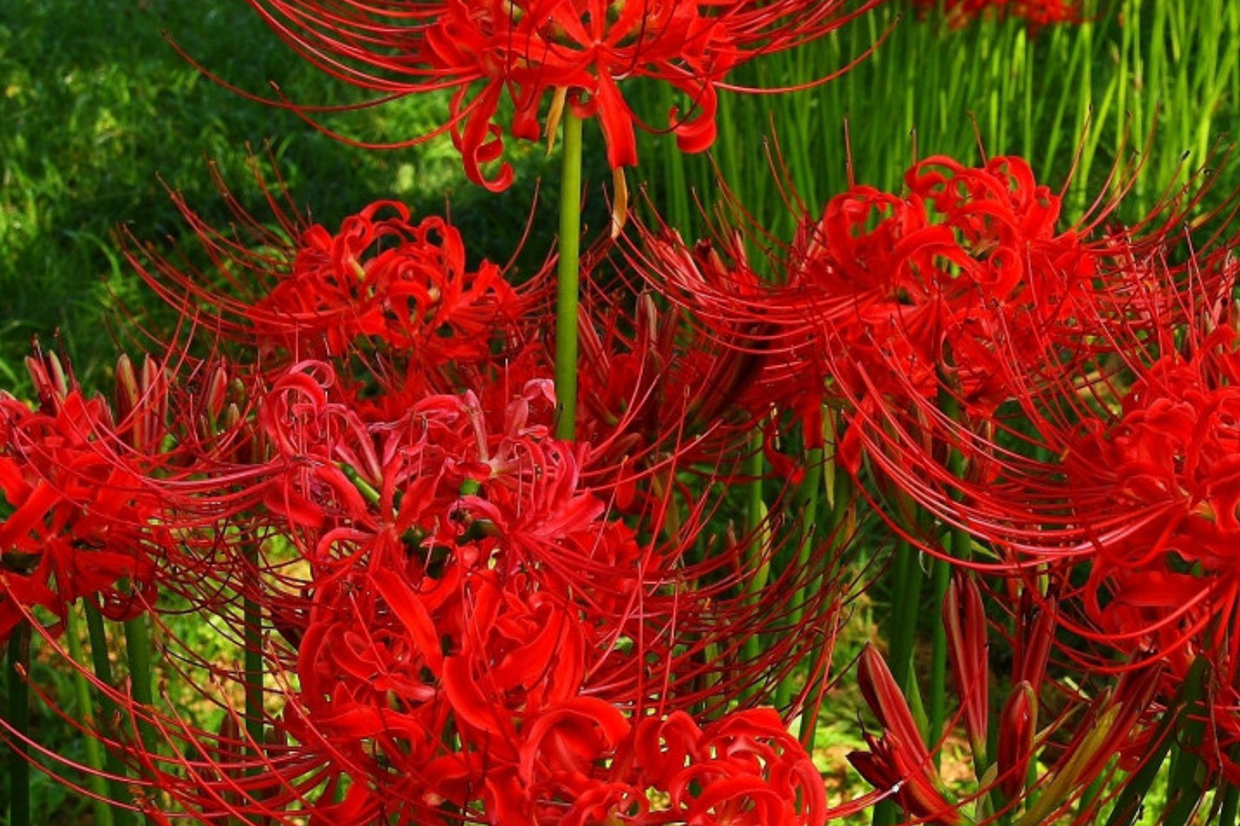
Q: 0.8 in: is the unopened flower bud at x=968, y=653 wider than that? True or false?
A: false
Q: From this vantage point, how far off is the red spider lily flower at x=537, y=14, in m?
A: 0.819 m or so.
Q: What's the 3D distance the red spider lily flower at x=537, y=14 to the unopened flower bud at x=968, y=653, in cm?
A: Looks like 21.9 cm.
